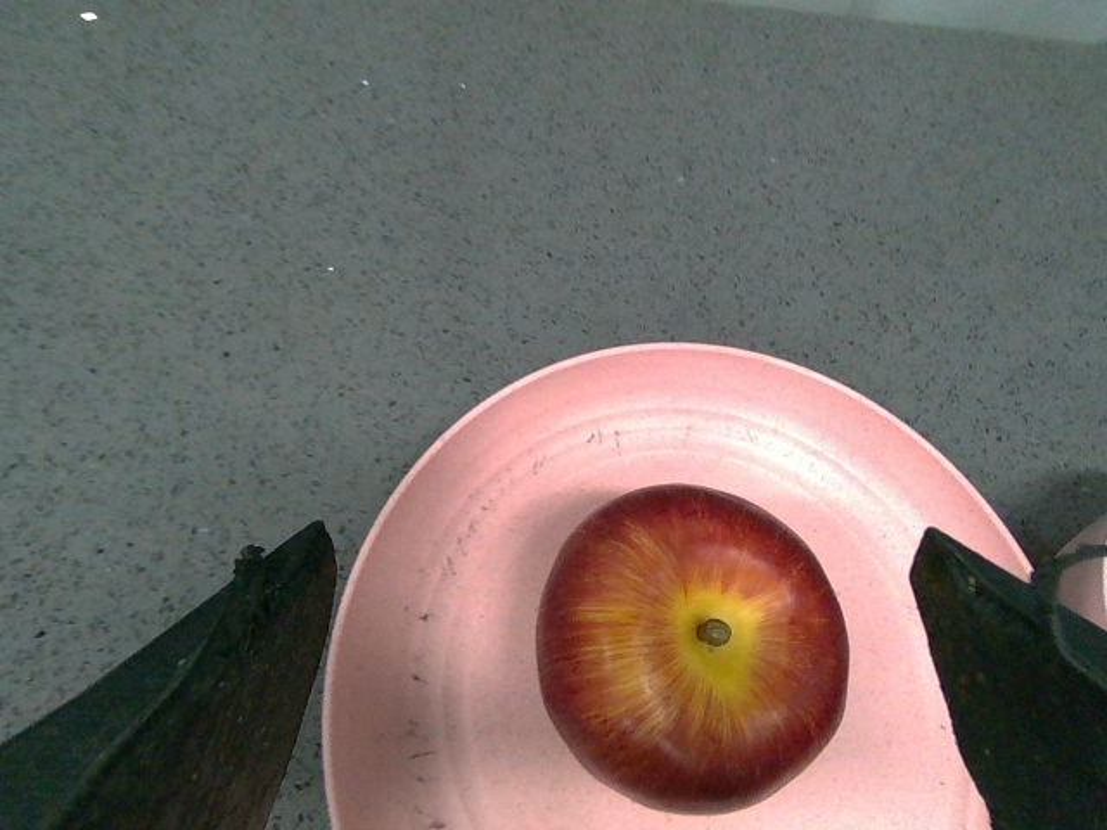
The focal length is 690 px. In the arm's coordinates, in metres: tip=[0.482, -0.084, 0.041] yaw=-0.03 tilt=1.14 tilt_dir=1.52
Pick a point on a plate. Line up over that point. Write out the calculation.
Plate: pixel (483, 573)
Spot straight below the gripper: (573, 675)
Offset right in the image ~ -0.023 m
Offset up in the image ~ 0.045 m
Image right, in the arm's axes = (cos(yaw), sin(yaw)) = (cos(-0.03), sin(-0.03)) = (1.000, -0.030)
Image up, in the arm's axes = (-sin(yaw), cos(yaw)) = (0.030, 1.000)
Move = offset right * image right + offset up * image up = -0.023 * (1.000, -0.030) + 0.045 * (0.030, 1.000) = (-0.022, 0.046) m
Target = tip + move = (0.482, -0.084) + (-0.022, 0.046) = (0.460, -0.038) m
Distance to move = sqrt((-0.022)**2 + 0.046**2) = 0.051 m
Already lined up (within 0.02 m)? 0.051 >= 0.02, so no
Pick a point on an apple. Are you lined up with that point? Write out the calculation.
Apple: pixel (692, 644)
Spot straight below the gripper: (573, 675)
Offset right in the image ~ 0.026 m
Offset up in the image ~ 0.006 m
Image right, in the arm's axes = (cos(yaw), sin(yaw)) = (cos(-0.03), sin(-0.03)) = (1.000, -0.030)
Image up, in the arm's axes = (-sin(yaw), cos(yaw)) = (0.030, 1.000)
Move = offset right * image right + offset up * image up = 0.026 * (1.000, -0.030) + 0.006 * (0.030, 1.000) = (0.026, 0.005) m
Target = tip + move = (0.482, -0.084) + (0.026, 0.005) = (0.508, -0.079) m
Distance to move = sqrt(0.026**2 + 0.005**2) = 0.026 m
Lined up (within 0.02 m)? 0.026 >= 0.02, so no
